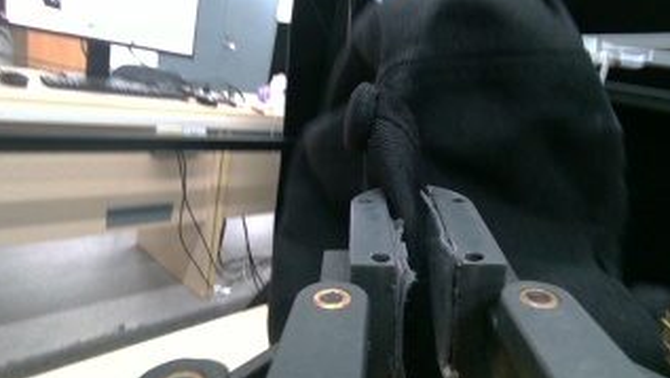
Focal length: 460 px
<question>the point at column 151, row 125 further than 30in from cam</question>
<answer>yes</answer>
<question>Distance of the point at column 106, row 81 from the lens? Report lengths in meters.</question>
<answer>1.705m</answer>
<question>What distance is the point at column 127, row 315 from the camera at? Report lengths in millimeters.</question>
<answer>1551mm</answer>
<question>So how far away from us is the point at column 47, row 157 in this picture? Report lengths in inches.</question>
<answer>49.9in</answer>
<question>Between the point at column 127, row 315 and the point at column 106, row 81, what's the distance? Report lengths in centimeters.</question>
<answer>83.7cm</answer>
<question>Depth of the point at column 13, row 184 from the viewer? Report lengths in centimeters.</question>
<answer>123.4cm</answer>
